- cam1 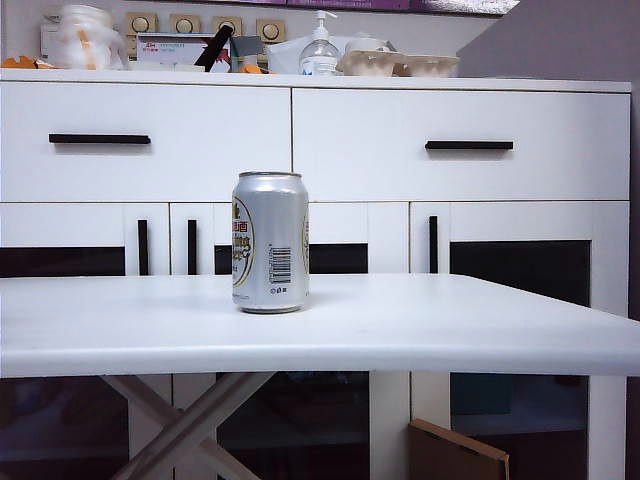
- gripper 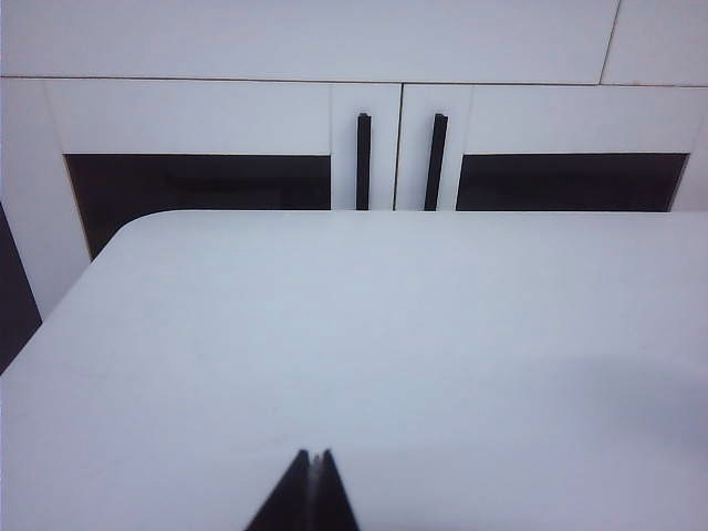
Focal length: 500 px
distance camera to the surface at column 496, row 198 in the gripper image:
566 millimeters
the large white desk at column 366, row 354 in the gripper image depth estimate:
311 millimeters
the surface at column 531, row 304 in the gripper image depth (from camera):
366 millimeters
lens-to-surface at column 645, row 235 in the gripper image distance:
474 millimeters
